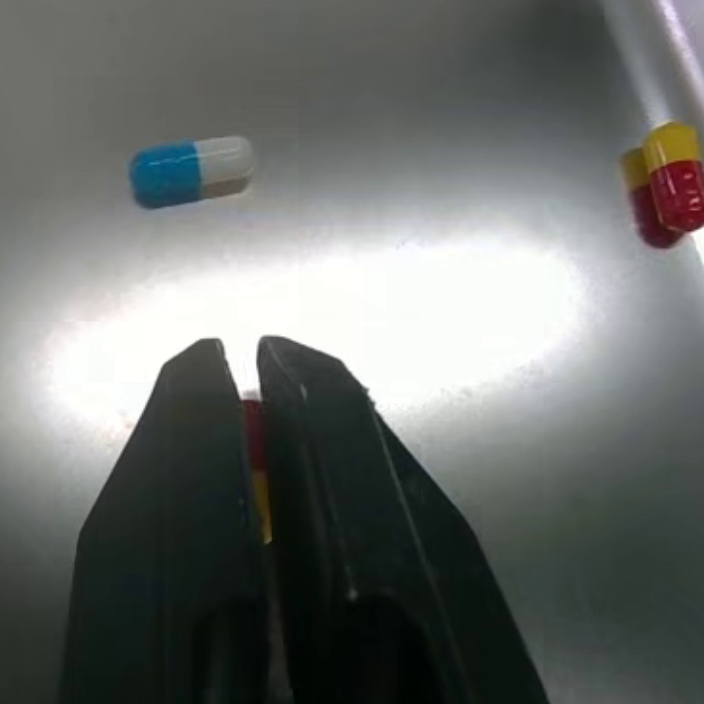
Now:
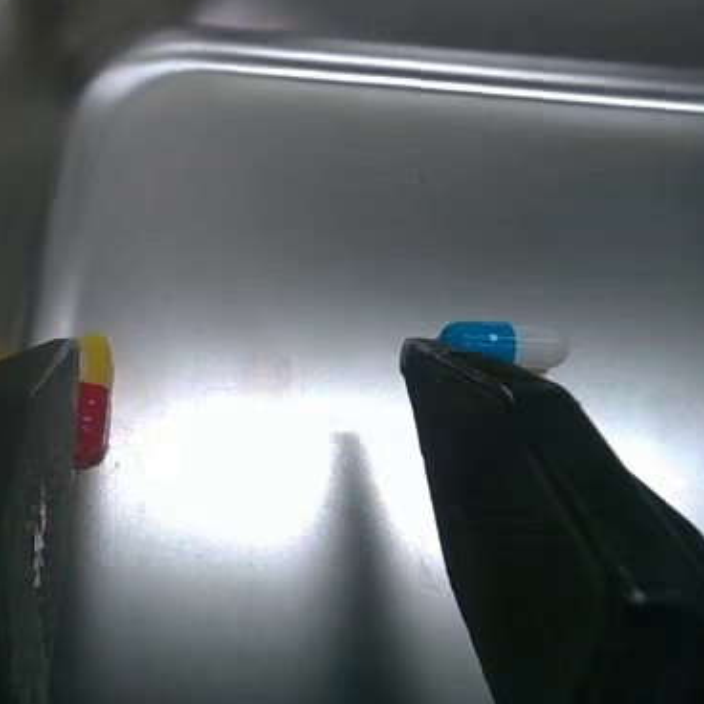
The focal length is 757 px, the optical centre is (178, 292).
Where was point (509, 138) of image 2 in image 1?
out of view
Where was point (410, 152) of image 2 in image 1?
out of view
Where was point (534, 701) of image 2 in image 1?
on the gripper
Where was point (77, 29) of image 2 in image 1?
out of view
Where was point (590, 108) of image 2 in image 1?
out of view
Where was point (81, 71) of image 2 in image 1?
out of view
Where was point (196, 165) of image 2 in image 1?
out of view
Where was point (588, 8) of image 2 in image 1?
out of view
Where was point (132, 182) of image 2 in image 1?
out of view
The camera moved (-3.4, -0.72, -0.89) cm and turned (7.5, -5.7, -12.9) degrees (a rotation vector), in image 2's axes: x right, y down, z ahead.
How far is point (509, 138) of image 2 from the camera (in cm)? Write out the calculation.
Same point in image 1: out of view, so can't triangulate
Depth ≈ 14.9 cm
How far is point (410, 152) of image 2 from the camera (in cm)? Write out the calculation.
Same point in image 1: out of view, so can't triangulate
Depth ≈ 14.7 cm
